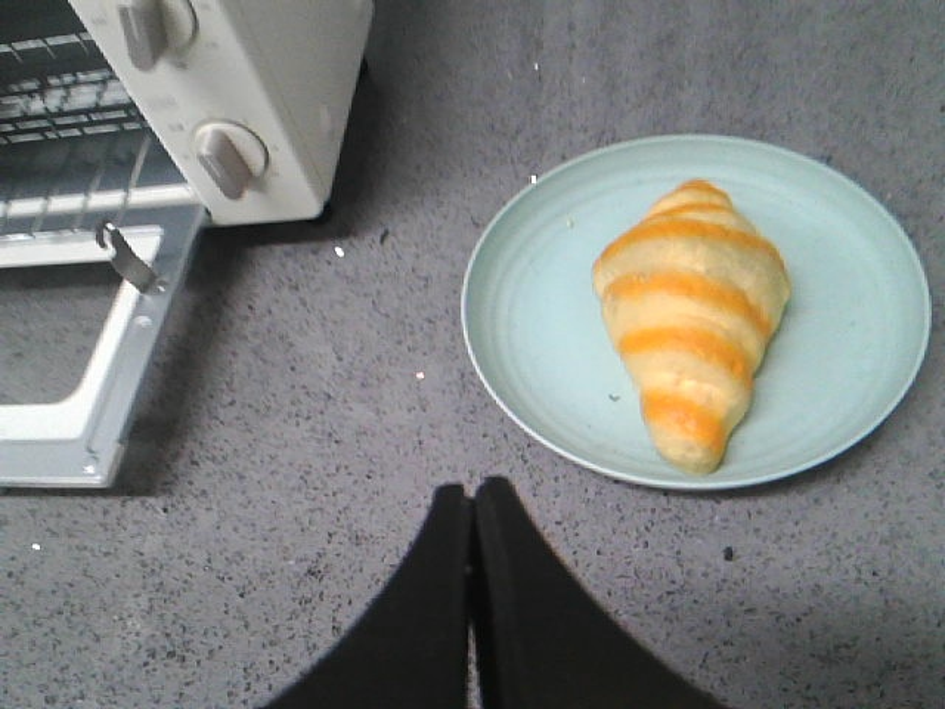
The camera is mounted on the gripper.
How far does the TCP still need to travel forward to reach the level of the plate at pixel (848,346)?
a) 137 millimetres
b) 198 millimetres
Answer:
b)
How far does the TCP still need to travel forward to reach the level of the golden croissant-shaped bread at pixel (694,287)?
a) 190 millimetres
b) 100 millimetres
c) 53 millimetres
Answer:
a)
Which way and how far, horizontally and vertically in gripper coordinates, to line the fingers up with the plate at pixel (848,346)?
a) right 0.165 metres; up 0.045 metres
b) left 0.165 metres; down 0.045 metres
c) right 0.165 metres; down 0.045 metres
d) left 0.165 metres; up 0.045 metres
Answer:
c)
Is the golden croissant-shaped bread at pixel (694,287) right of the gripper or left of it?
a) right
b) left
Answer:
a)
